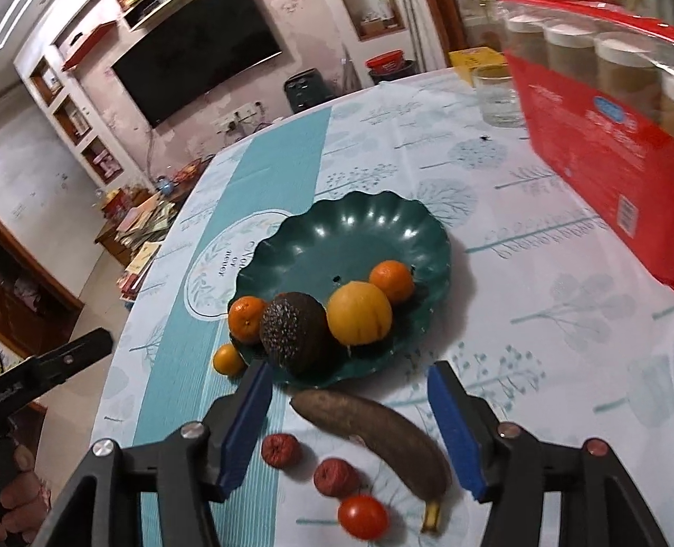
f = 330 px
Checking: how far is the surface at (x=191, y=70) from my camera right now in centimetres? 162 cm
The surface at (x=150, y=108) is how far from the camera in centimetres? 177 cm
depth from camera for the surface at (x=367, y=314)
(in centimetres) 24 cm
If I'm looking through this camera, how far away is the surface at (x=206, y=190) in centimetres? 70 cm
